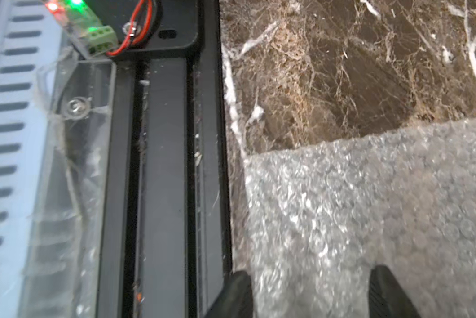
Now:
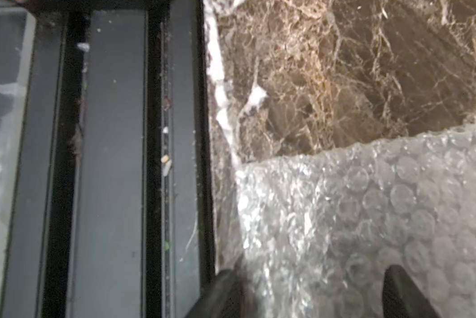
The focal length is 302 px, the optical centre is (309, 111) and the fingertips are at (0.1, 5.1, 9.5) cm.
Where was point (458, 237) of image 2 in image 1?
[389, 202]
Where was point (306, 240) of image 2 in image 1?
[289, 202]
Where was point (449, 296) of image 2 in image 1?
[381, 238]
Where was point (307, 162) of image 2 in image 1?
[290, 154]
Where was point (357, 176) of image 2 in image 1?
[323, 162]
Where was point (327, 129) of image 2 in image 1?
[304, 133]
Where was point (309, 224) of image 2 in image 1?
[291, 192]
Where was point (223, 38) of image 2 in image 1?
[235, 75]
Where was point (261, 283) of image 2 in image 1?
[259, 228]
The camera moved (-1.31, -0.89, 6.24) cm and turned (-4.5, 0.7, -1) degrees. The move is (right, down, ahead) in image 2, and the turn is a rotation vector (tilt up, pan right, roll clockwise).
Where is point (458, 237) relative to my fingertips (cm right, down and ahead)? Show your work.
In image 1: (389, 202)
Lens distortion: small
Without the rotation = (389, 202) rotated by (4.5, -0.7, 1) degrees = (382, 178)
Disparity in x = 382 - 458 = -76 px
Pixels from centre = 382 - 309 = 73 px
Depth = (focal length × move right - pixels from centre × move ahead) / disparity = (302 × (-1.31) - 73 × 6.24) / (-76) = (-395.62 - 455.52) / (-76) = -851.14 / (-76) = 11.2 cm
Right of the camera ≈ 5.5 cm
Down from the camera ≈ 4.4 cm
From the fingertips = (right, down, depth) - fingertips = (5.5, 4.4, 11.2) - (0.1, 5.1, 9.5) = (5.4, -0.7, 1.7) cm
Is that point where the fingertips would close? no
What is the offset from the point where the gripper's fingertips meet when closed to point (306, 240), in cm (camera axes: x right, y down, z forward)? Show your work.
In image 1: (289, 202)
Lens distortion: small
Without the rotation = (289, 202) rotated by (4.5, -0.7, 1) degrees = (284, 176)
Disparity in y = 176 - 240 = -64 px
Pixels from centre = 176 - 111 = 65 px
Depth = (focal length × move down - pixels from centre × move ahead) / disparity = (302 × (-0.89) - 65 × 6.24) / (-64) = (-268.78 - 405.6) / (-64) = -674.38 / (-64) = 10.5 cm
Right of the camera ≈ -0.1 cm
Down from the camera ≈ 4.2 cm
From the fingertips = (right, down, depth) - fingertips = (-0.1, 4.2, 10.5) - (0.1, 5.1, 9.5) = (-0.2, -0.9, 1.0) cm
Is that point where the fingertips would close? maybe
